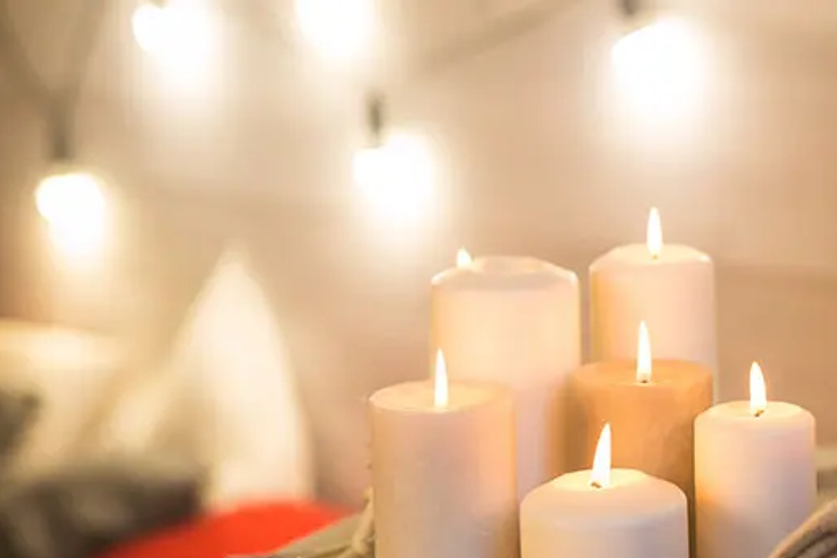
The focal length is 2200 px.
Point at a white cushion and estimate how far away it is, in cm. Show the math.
Location: (224, 395)
Edge pixels: (221, 257), (234, 503)
Apparent size = sqrt((234 - 221)^2 + (503 - 257)^2) = 246 px
Physical size: about 26.0 cm
Depth = focal length * physical size / apparent size = 2200 * 26.0 / 246 = 232.5 cm
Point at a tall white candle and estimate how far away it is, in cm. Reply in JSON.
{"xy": [445, 516], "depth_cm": 112.6}
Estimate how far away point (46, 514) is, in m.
2.22
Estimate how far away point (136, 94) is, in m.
2.41
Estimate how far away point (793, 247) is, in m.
1.84
